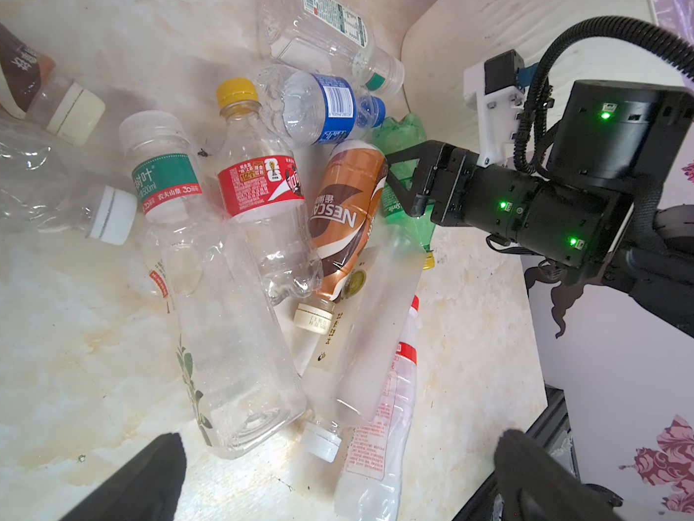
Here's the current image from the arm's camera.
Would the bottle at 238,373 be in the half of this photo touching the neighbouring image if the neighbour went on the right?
No
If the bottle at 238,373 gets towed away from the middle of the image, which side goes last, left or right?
Right
